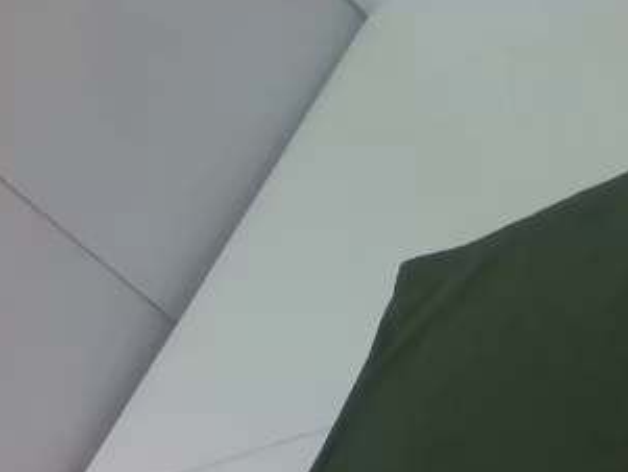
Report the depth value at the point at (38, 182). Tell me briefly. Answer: Approximately 102.7 cm.
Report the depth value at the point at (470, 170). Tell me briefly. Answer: Approximately 77.8 cm.
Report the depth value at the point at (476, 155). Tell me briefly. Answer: Approximately 78.5 cm.
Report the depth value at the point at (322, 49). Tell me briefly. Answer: Approximately 123.9 cm.
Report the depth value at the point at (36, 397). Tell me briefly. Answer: Approximately 98.0 cm.
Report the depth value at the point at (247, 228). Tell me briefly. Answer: Approximately 108.6 cm.
